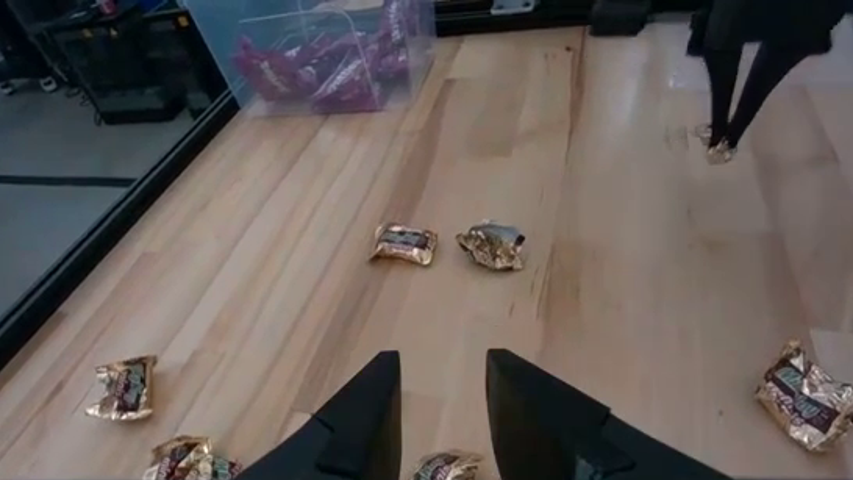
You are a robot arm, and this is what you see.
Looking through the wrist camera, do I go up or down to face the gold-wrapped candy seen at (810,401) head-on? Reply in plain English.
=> Down from the camera's view.
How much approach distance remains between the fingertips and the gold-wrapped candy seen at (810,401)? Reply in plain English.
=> Estimated 4.2 inches.
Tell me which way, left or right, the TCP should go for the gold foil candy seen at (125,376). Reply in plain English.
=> Left, judging by the image.
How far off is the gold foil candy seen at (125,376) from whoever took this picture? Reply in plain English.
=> 12.9 inches, roughly.
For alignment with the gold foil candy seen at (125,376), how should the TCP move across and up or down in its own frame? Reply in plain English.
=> Move 7.2 inches to the left and 4.4 inches down.
